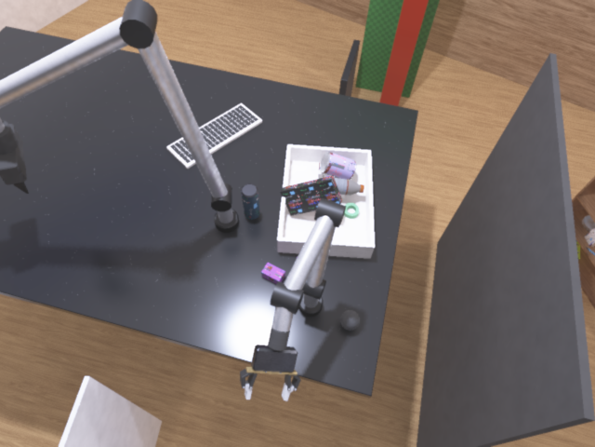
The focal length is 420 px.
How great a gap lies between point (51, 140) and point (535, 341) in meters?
1.732

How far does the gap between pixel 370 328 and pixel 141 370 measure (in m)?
1.336

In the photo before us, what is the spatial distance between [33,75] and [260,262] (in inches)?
30.05

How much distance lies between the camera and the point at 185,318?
1.241m

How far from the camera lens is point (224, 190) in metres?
1.258

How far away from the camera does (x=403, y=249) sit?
2.465m

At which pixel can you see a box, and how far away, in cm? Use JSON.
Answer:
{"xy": [310, 195], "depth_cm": 135.9}

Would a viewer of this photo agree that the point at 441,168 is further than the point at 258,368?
Yes

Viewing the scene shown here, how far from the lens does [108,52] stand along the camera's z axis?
0.848 metres

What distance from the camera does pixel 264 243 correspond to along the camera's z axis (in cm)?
138.5

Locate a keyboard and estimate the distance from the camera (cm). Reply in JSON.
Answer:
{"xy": [218, 132], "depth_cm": 162.6}

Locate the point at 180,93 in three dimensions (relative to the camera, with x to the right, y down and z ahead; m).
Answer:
(-0.262, -0.291, 0.955)

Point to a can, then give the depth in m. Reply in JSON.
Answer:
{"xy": [250, 201], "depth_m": 1.342}

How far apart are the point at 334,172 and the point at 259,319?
0.560 m

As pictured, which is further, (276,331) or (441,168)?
(441,168)

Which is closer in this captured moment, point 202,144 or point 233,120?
point 202,144

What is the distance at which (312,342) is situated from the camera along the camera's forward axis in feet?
3.976

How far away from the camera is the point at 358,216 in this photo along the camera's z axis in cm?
144.8

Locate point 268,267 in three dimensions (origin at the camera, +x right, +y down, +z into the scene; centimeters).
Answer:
(-9.0, 13.6, 130.2)

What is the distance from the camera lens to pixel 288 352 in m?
0.946
